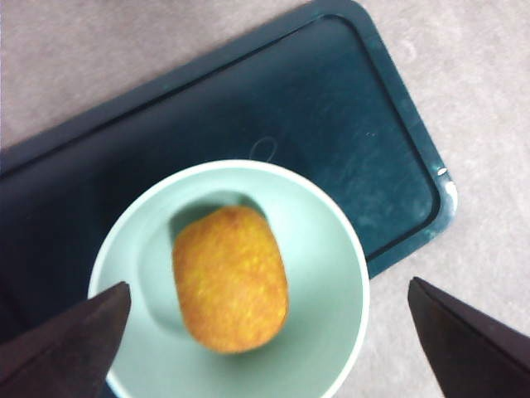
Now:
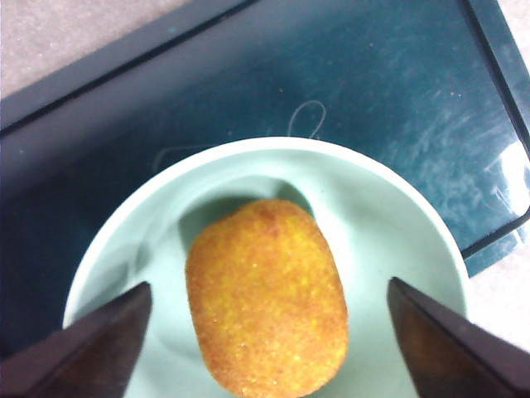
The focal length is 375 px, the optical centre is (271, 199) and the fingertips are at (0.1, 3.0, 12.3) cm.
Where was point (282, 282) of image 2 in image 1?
[239, 259]
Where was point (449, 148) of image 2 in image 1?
[367, 173]
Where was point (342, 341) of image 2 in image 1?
[282, 303]
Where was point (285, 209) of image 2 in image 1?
[243, 211]
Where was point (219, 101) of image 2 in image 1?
[198, 135]
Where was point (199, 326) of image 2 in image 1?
[181, 293]
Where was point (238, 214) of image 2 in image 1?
[210, 215]
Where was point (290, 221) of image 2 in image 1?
[246, 219]
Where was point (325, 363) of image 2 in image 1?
[270, 319]
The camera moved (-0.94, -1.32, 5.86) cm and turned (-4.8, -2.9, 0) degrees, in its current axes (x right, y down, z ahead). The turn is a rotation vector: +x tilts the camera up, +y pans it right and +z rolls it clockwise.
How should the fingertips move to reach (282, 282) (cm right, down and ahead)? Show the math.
Same point in image 1: (239, 259)
Lens distortion: small
Without the rotation = (239, 259) rotated by (4.8, 2.9, 0) degrees = (258, 227)
Parallax in y = 227 - 282 = -55 px
Pixels from centre = 227 - 199 = 28 px
Depth = (focal length * move down - pixels from centre * move ahead) / parallax = (375 * (-1.32) - 28 * 5.86) / (-55) = (-495 - 164.08) / (-55) = -659.08 / (-55) = 12.0 cm
Right of the camera = (x - centre x) * depth / focal length = (282 - 271) * 12.0 / 375 = 0.4 cm
Down from the camera = (y - centre y) * depth / focal length = (282 - 199) * 12.0 / 375 = 2.7 cm
Offset = (right, down, depth) - fingertips = (0.4, 2.7, 12.0) - (0.1, 3.0, 12.3) = (0.3, -0.3, -0.3) cm
Between the fingers? yes
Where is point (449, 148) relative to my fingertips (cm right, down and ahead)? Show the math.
Same point in image 1: (367, 173)
Lens distortion: small
Without the rotation = (367, 173) rotated by (4.8, 2.9, 0) degrees = (389, 141)
Parallax in x = 389 - 449 = -60 px
Pixels from centre = 389 - 271 = 118 px
Depth = (focal length * move right - pixels from centre * move ahead) / parallax = (375 * (-0.94) - 118 * 5.86) / (-60) = (-352.5 - 691.48) / (-60) = -1043.98 / (-60) = 17.4 cm
Right of the camera = (x - centre x) * depth / focal length = (449 - 271) * 17.4 / 375 = 8.3 cm
Down from the camera = (y - centre y) * depth / focal length = (148 - 199) * 17.4 / 375 = -2.4 cm
Offset = (right, down, depth) - fingertips = (8.3, -2.4, 17.4) - (0.1, 3.0, 12.3) = (8.2, -5.4, 5.1) cm
Between the fingers? no
